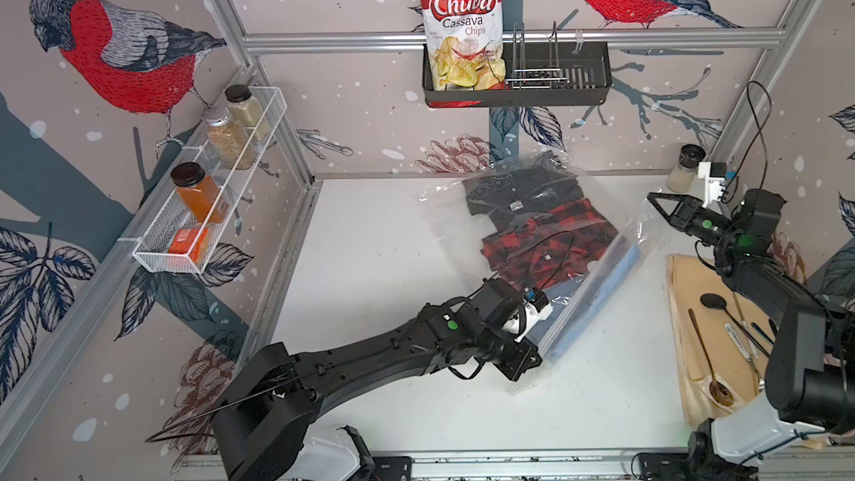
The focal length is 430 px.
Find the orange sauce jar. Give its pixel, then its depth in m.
(196, 188), 0.672 m
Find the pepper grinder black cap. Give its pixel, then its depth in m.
(690, 156), 1.123 m
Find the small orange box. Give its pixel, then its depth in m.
(185, 241), 0.679 m
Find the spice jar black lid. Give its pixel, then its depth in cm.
(236, 93), 81.5 cm
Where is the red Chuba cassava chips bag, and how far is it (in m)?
(462, 6), 0.830 m
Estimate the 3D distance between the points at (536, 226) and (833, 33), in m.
0.720
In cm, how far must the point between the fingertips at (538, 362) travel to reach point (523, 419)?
13.6
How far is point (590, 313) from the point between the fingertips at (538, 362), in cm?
14.2
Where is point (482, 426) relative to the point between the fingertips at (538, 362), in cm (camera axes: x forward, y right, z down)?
3.4, -10.4, 13.5
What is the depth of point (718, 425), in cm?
64.9
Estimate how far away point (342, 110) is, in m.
1.130
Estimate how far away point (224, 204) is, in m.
0.731
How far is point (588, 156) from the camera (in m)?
1.238
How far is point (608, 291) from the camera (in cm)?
85.5
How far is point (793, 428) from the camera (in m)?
0.505
